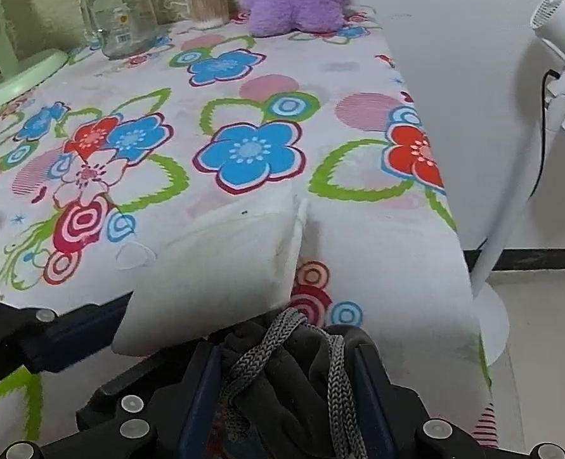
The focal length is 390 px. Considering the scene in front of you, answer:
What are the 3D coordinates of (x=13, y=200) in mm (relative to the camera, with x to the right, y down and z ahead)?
(-233, -29, 281)

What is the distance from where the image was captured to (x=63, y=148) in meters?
0.322

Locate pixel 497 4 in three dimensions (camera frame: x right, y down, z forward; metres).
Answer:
(0.353, -0.382, 0.498)

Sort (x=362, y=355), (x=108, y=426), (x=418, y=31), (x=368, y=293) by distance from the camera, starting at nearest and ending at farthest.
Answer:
(x=108, y=426)
(x=362, y=355)
(x=368, y=293)
(x=418, y=31)

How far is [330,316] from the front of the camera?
17.8cm

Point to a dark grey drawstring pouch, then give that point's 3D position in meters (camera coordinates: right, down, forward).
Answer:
(294, 405), at (0.004, 0.053, 0.110)

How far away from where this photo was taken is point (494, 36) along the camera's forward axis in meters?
0.543

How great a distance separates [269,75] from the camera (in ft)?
1.188

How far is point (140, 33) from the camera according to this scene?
1.524 ft

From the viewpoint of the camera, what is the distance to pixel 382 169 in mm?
246

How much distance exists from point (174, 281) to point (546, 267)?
120.3cm

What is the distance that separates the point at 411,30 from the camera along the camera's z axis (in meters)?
0.564

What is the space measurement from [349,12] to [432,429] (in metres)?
0.562

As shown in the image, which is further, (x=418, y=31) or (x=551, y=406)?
(x=551, y=406)

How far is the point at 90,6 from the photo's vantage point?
423mm

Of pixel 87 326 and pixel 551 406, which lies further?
pixel 551 406

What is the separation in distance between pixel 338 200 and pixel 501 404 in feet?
2.813

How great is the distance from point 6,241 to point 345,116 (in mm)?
282
